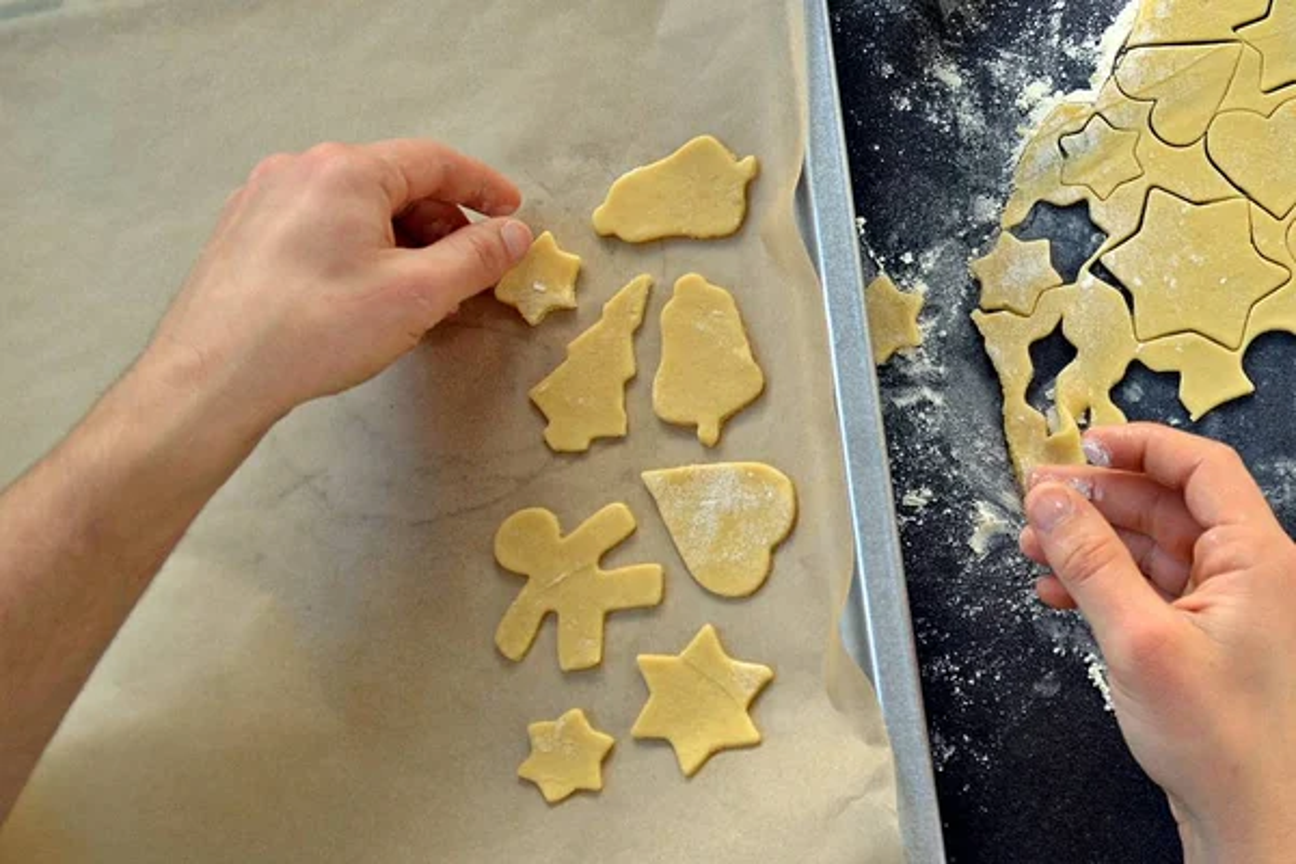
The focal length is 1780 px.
Say the depth of the raw cookie dough at x=1193, y=268. Measure in inches. Roughly is fine. Tell me briefly.
Answer: 27 inches from the camera.
In this image, is point x=1266, y=353 over 50 inches away from the camera? True or false?
Answer: false
What's the camera depth reading for point x=741, y=411, in inches? Roughly is fine. Tell me briefly.
Answer: Close to 26 inches.
